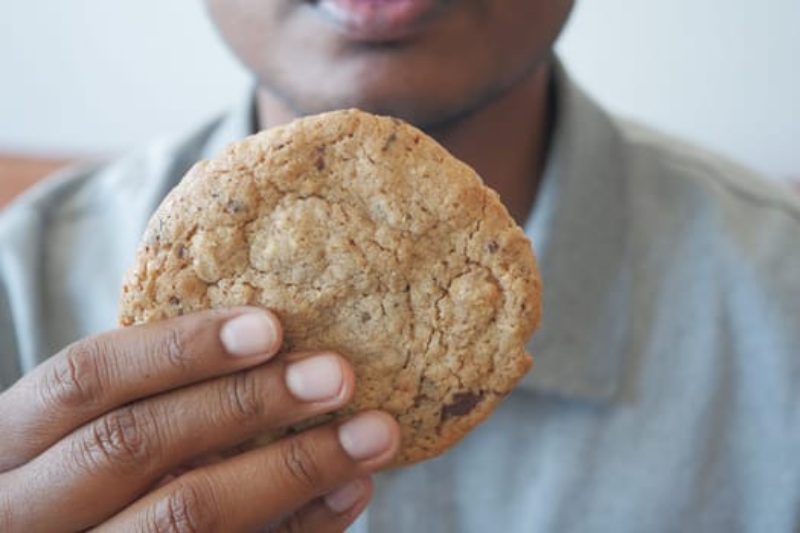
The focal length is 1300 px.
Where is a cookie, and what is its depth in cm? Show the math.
Pixel: (355, 265)
Opposite edges: (176, 189), (529, 335)
Size in the image = √((529 - 176)² + (335 - 189)²) = 382 px
Real size ≈ 8.5 cm
Distance from the camera = focal length · real size / size in the image = 1300 · 8.5 / 382 = 28.9 cm
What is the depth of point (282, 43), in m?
0.412
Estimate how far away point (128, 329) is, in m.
0.292
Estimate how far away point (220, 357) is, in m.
0.286
